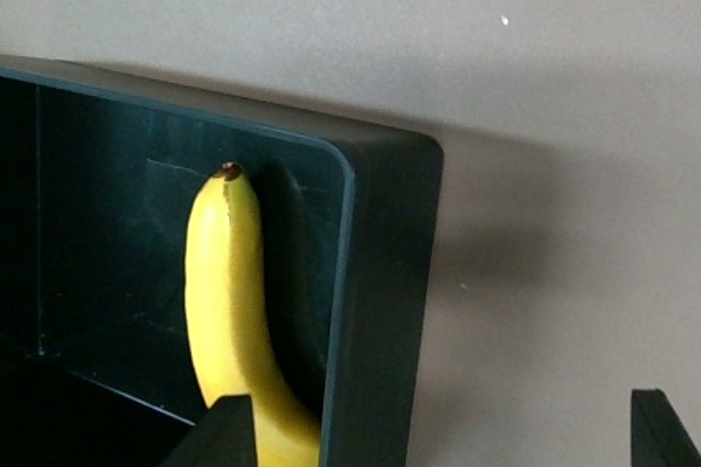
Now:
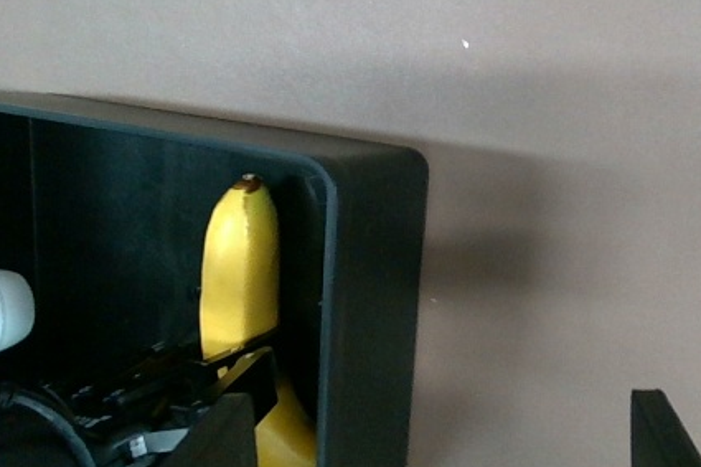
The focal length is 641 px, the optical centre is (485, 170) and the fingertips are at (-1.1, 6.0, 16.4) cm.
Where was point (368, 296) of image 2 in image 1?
[377, 285]
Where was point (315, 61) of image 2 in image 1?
[346, 37]
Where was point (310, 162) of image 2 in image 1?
[326, 145]
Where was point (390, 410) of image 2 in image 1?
[394, 399]
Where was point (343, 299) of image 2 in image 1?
[354, 287]
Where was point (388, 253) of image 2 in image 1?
[399, 242]
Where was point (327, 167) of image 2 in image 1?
[344, 151]
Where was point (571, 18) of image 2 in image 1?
out of view
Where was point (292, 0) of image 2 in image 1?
out of view
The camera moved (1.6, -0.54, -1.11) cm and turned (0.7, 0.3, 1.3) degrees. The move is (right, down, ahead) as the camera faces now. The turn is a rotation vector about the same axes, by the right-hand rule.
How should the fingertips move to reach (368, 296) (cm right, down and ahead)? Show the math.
Match in image 1: (377, 285)
Lens distortion: small
With the camera's turn undone = (377, 285) rotated by (-0.7, -0.3, -1.3) degrees = (376, 296)
Disparity in x = 376 - 368 = 8 px, too small to triangulate
Estimated depth ≈ 27.8 cm
Right of the camera = (x - centre x) × depth / focal length = (368 - 485) × 27.8 / 641 = -5.1 cm
Down from the camera = (y - centre y) × depth / focal length = (296 - 170) × 27.8 / 641 = 5.5 cm
Offset = (right, down, depth) - fingertips = (-5.1, 5.5, 27.8) - (-1.1, 6.0, 16.4) = (-4.0, -0.5, 11.4) cm
Would the fingertips close on that exact spot? no
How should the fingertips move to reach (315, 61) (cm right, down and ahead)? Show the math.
Match in image 1: (346, 37)
Lens distortion: small
With the camera's turn undone = (346, 37) rotated by (-0.7, -0.3, -1.3) degrees = (340, 48)
Disparity in x = 340 - 315 = 25 px
Pixels from centre = 340 - 485 = -145 px
Depth = (focal length × move right - pixels from centre × move ahead) / disparity = (641 × 1.6 - (-145) × (-1.11)) / 25 = (1025.6 - 160.95) / 25 = 864.65 / 25 = 34.6 cm
Right of the camera = (x - centre x) × depth / focal length = (315 - 485) × 34.6 / 641 = -9.2 cm
Down from the camera = (y - centre y) × depth / focal length = (61 - 170) × 34.6 / 641 = -5.9 cm
Offset = (right, down, depth) - fingertips = (-9.2, -5.9, 34.6) - (-1.1, 6.0, 16.4) = (-8.1, -11.9, 18.2) cm
Would the fingertips close on that exact spot? no
